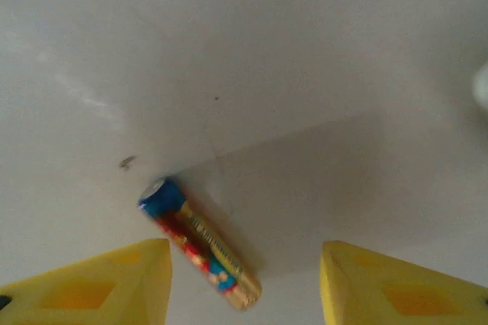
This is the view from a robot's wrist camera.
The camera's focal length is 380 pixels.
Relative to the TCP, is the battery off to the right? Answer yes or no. no
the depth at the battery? 9.4 centimetres
